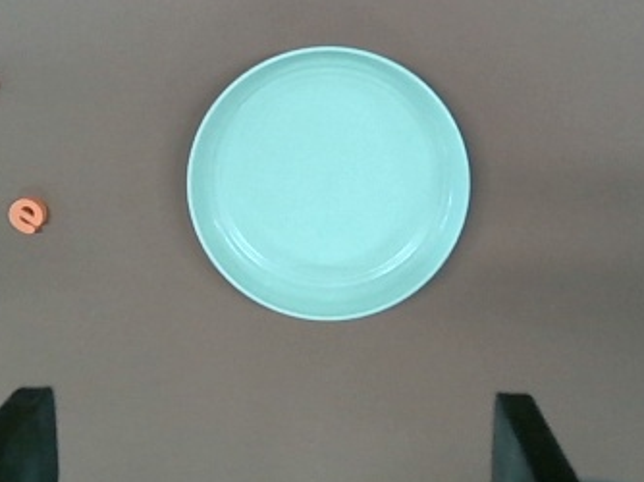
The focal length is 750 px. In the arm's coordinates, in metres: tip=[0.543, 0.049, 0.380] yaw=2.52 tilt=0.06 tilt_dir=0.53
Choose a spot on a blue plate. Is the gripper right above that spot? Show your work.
Blue plate: at (328, 162)
Where the gripper would land: (322, 134)
Offset right in the picture ≈ 0.004 m
Offset up in the picture ≈ -0.022 m
Picture right, in the arm's axes = (cos(yaw), sin(yaw)) = (cos(2.52), sin(2.52)) = (-0.813, 0.582)
Picture up, in the arm's axes = (-sin(yaw), cos(yaw)) = (-0.582, -0.813)
Move = offset right * picture right + offset up * picture up = 0.004 * (-0.813, 0.582) + (-0.022) * (-0.582, -0.813) = (0.010, 0.020) m
New position = tip + move = (0.543, 0.049) + (0.010, 0.020) = (0.553, 0.069) m
Distance to move = sqrt(0.010^2 + 0.020^2) = 0.022 m
Lined up (within 0.02 m)? 0.022 >= 0.02, so no
